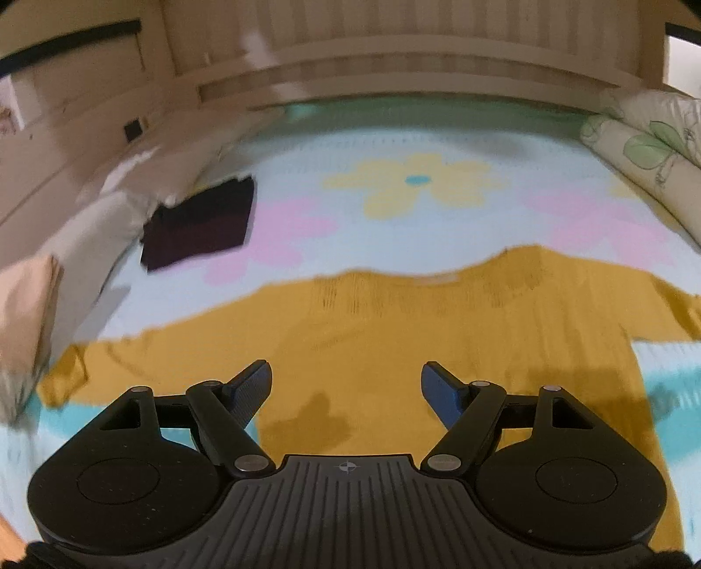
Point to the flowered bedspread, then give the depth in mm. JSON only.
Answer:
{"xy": [393, 228], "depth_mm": 425}

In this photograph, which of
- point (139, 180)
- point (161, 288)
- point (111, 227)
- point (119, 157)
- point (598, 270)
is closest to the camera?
point (598, 270)

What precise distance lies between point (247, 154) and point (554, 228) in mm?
698

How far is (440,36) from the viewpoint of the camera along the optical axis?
0.76 metres

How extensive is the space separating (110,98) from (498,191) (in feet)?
3.40

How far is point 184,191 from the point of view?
2.043 feet

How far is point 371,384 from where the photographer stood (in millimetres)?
257

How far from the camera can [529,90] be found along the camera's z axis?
2.686ft

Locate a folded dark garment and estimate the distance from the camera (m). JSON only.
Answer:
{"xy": [201, 224], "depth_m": 0.489}

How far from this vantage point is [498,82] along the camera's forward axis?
83.0 centimetres

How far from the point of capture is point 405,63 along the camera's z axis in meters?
0.85

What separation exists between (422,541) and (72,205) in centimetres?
90.2

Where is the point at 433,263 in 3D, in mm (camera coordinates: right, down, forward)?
(100, -39, 363)

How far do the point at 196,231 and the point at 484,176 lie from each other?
19.32 inches

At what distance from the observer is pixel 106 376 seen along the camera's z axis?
0.30m

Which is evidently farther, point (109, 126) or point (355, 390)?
point (109, 126)

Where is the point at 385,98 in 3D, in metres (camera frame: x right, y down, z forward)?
(0.133, -0.656, 0.933)

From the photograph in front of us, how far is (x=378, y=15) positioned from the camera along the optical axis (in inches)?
29.81

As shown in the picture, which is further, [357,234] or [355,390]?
[357,234]
